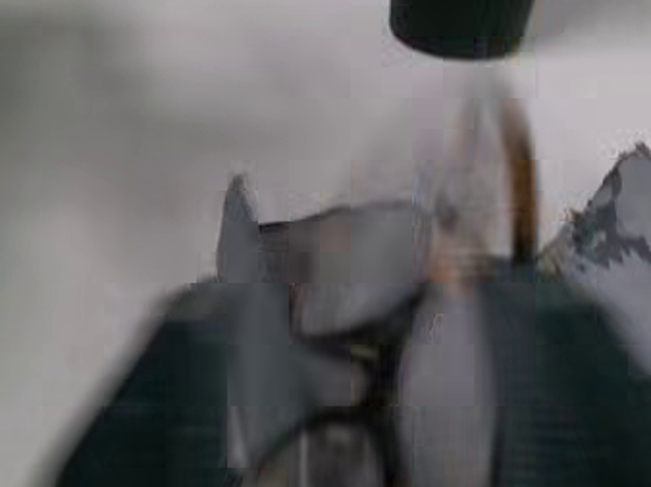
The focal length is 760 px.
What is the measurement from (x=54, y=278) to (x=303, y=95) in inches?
4.99

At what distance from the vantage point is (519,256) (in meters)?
0.20

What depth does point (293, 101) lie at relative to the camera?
279mm

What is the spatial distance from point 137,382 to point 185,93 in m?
0.22

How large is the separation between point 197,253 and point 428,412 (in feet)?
0.29

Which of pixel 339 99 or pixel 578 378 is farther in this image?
pixel 339 99

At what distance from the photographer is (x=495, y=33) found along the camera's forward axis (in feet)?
1.03

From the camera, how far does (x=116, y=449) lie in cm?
6.8

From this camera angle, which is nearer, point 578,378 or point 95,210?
point 578,378

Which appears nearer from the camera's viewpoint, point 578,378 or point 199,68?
point 578,378

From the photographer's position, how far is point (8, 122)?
25.2cm

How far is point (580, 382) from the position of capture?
0.07 metres

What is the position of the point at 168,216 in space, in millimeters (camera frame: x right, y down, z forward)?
(-45, -8, 218)

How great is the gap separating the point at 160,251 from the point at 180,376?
5.27 inches

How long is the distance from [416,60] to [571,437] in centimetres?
26.3

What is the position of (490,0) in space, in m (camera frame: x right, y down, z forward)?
(0.065, -0.096, 0.306)

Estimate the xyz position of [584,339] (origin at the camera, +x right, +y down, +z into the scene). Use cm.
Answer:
(2.7, 1.0, 7.9)

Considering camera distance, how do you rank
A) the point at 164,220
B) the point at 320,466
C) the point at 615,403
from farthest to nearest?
the point at 164,220, the point at 320,466, the point at 615,403

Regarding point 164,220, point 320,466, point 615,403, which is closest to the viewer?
point 615,403

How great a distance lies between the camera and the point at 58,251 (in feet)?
0.67

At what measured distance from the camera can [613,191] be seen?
195 millimetres

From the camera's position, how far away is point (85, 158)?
239 mm
